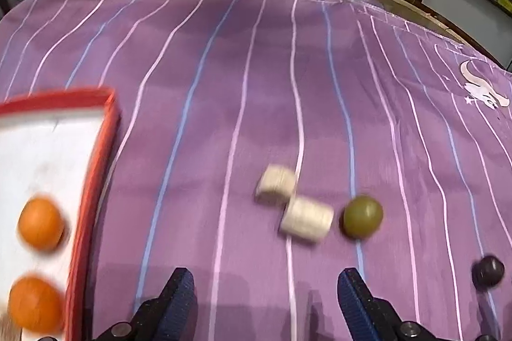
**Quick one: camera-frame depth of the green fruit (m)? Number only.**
0.163

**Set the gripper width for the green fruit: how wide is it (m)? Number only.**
0.029

